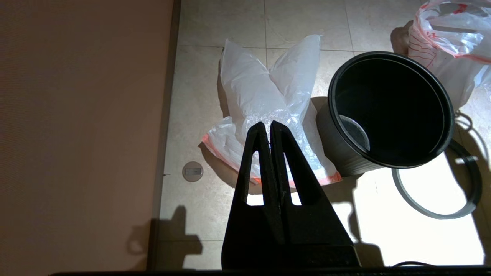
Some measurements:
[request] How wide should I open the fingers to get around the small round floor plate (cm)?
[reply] 6.1 cm.
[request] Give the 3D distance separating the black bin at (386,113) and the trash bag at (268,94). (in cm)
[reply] 33.7 cm.
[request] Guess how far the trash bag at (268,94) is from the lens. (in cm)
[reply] 62.8 cm.
